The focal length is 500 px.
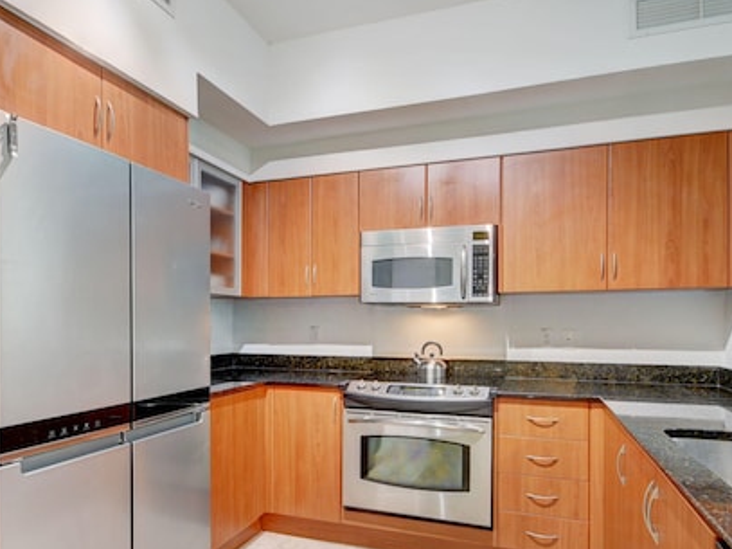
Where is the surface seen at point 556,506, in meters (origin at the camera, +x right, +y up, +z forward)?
(0.90, -1.11, 2.35)

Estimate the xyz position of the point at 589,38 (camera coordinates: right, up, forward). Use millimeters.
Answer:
(1042, 1100, 2413)

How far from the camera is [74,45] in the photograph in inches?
66.4

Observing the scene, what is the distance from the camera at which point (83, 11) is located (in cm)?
172

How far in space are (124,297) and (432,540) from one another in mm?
1982

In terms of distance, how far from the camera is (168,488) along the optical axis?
71.6 inches

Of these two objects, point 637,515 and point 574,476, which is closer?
point 637,515

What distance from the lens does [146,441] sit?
172 centimetres

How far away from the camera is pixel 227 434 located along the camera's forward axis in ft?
8.09

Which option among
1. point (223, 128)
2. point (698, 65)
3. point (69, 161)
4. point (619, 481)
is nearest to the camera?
point (69, 161)

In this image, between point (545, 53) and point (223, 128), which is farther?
point (223, 128)

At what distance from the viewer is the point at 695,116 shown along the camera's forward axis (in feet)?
8.42

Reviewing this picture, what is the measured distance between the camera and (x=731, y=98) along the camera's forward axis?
2530mm

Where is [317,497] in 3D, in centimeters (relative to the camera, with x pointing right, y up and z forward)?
(-27, -125, 272)

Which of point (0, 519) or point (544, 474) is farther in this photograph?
point (544, 474)

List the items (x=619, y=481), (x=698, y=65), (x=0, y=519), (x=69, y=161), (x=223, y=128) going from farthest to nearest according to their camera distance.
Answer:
1. (x=223, y=128)
2. (x=698, y=65)
3. (x=619, y=481)
4. (x=69, y=161)
5. (x=0, y=519)

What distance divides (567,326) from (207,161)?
7.57ft

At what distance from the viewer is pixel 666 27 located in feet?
7.57

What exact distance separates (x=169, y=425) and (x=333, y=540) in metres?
1.39

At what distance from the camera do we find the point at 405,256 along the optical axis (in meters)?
2.87

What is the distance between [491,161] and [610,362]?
1.32 meters

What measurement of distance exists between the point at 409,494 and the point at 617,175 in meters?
1.97

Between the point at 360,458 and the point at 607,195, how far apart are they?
190cm
